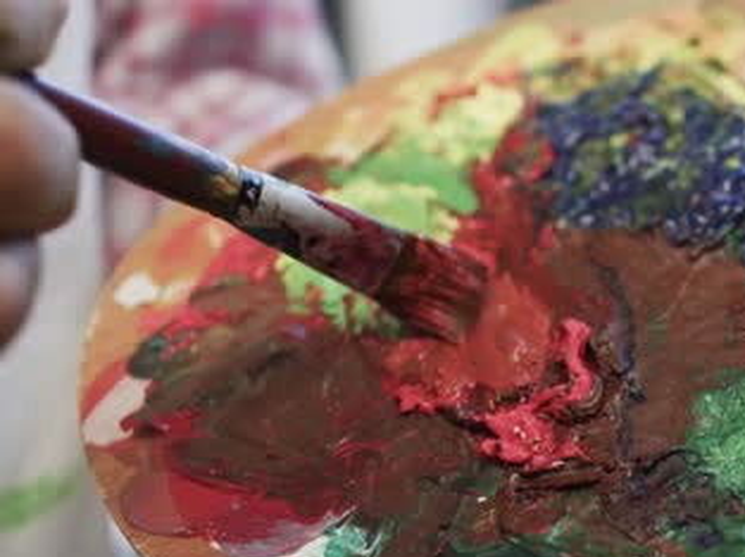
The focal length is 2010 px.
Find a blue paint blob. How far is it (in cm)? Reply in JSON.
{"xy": [655, 160], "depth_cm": 61.0}
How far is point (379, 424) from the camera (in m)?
0.540
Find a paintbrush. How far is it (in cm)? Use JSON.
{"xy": [286, 215], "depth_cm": 54.0}
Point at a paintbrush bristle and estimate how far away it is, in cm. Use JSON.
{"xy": [434, 289], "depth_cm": 56.3}
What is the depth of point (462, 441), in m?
0.531
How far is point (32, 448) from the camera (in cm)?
65.9
